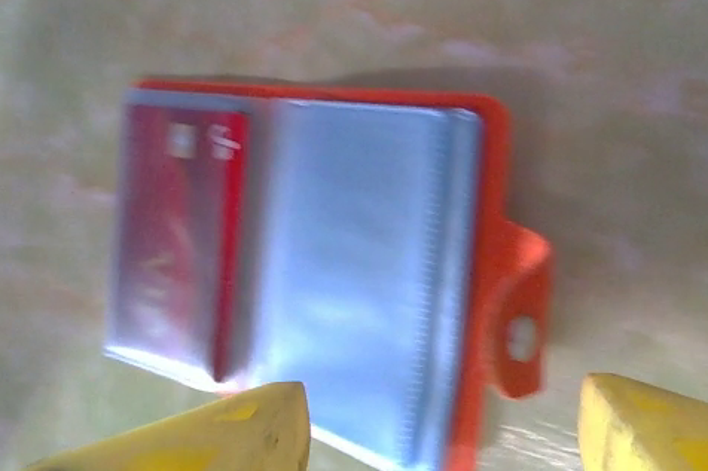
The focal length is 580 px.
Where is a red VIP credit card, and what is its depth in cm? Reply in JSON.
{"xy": [185, 153], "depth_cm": 18.7}
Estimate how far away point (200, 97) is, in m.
0.189
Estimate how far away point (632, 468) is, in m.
0.070
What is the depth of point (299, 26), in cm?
18.3
